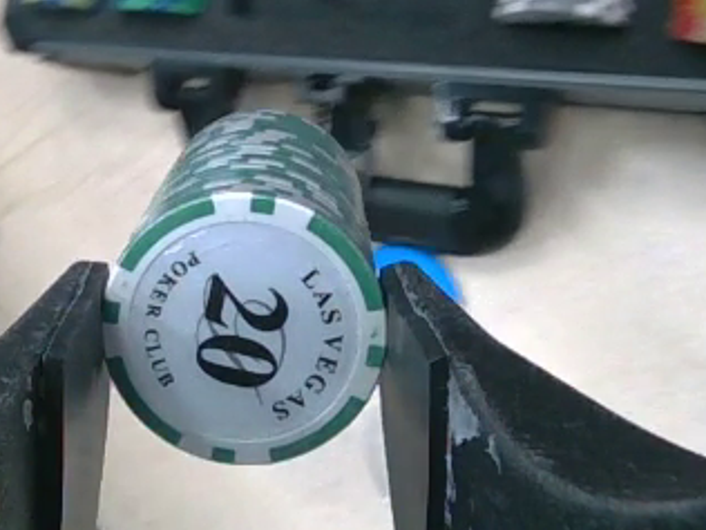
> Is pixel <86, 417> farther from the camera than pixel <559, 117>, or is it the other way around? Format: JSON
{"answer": "pixel <559, 117>"}
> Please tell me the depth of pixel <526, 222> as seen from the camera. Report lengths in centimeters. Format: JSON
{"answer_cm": 35.6}
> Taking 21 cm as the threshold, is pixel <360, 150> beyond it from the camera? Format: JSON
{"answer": true}
